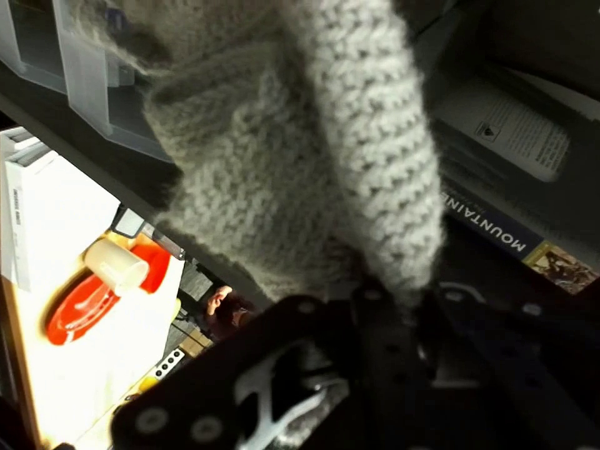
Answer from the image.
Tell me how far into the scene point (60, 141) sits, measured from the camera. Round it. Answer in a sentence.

Point (60, 141) sits 0.43 m from the camera.

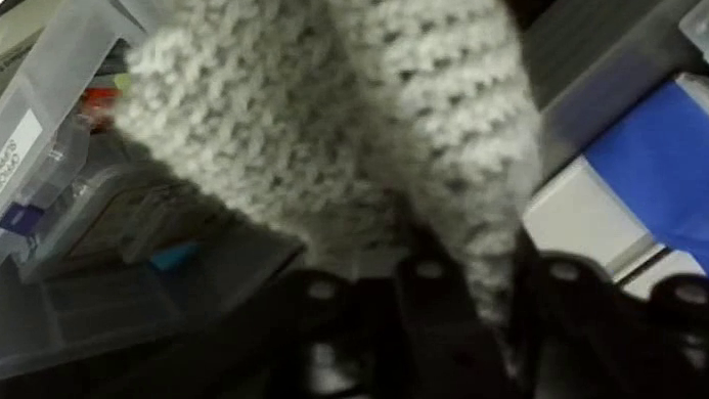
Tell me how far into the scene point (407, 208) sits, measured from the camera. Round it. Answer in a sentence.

Point (407, 208) sits 0.15 m from the camera.

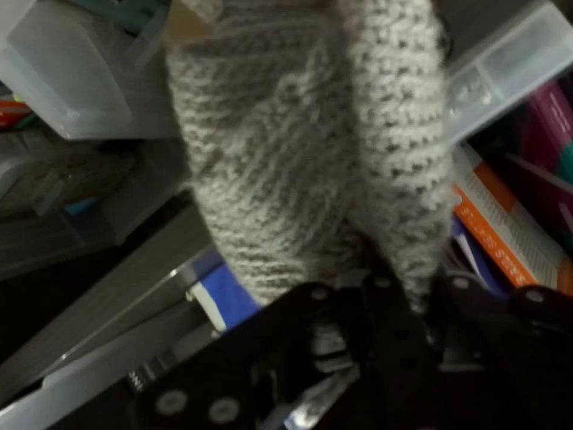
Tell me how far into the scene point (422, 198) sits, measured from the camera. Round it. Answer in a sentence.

Point (422, 198) sits 0.12 m from the camera.

